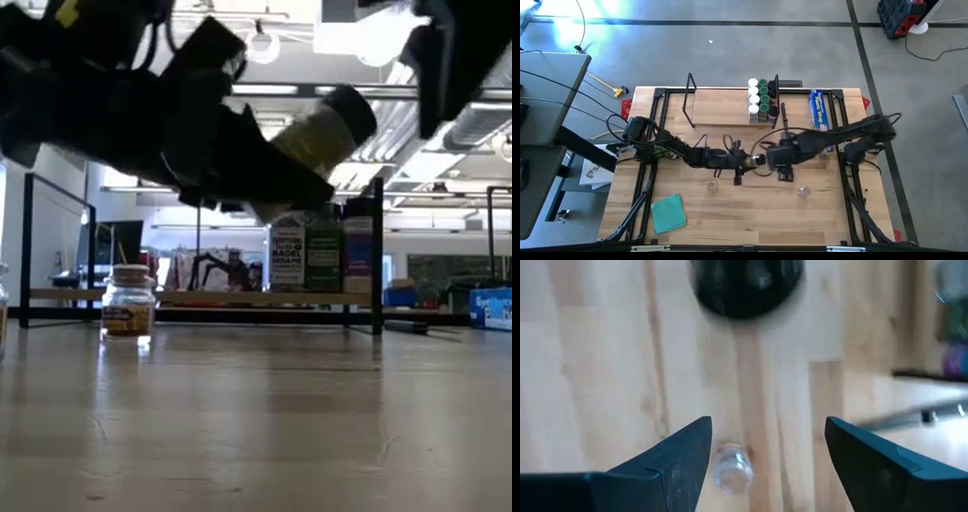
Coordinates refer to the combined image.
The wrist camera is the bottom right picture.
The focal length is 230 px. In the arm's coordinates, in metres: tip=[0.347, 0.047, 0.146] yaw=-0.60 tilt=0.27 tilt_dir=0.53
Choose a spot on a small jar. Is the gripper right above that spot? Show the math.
Small jar: at (731, 467)
Spot straight below the gripper: (742, 387)
Offset right in the image ≈ -0.014 m
Offset up in the image ≈ -0.073 m
Image right, in the arm's axes = (cos(yaw), sin(yaw)) = (cos(-0.60), sin(-0.60)) = (0.825, -0.565)
Image up, in the arm's axes = (-sin(yaw), cos(yaw)) = (0.565, 0.825)
Move = offset right * image right + offset up * image up = -0.014 * (0.825, -0.565) + (-0.073) * (0.565, 0.825) = (-0.053, -0.052) m
Target = tip + move = (0.347, 0.047) + (-0.053, -0.052) = (0.294, -0.005) m
Distance to move = sqrt((-0.053)^2 + (-0.052)^2) = 0.074 m
Lined up (within 0.02 m)? 0.074 >= 0.02, so no
